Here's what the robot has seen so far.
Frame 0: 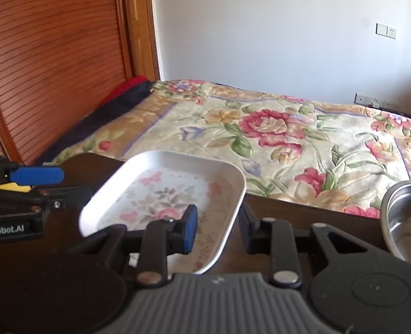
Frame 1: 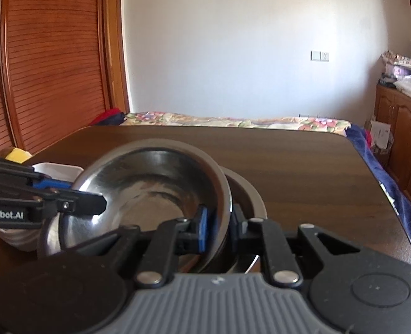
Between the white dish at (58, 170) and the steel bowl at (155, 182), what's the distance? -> 20.9 cm
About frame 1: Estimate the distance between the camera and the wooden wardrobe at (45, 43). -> 79.8 cm
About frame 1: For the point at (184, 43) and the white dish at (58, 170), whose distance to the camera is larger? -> the point at (184, 43)
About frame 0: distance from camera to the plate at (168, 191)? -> 25.5 cm
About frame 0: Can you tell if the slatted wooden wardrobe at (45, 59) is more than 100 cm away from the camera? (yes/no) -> no
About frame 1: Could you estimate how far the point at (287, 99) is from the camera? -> 193.2 cm
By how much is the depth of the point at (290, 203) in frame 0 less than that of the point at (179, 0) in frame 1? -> 155.5 cm
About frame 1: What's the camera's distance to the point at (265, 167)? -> 32.0 cm
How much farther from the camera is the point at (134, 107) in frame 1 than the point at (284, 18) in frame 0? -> 106.7 cm
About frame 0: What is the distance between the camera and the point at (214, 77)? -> 191.9 cm
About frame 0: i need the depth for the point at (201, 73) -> 193.2 cm
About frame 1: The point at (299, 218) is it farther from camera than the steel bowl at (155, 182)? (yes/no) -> yes
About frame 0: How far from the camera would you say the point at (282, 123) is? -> 86.6 cm
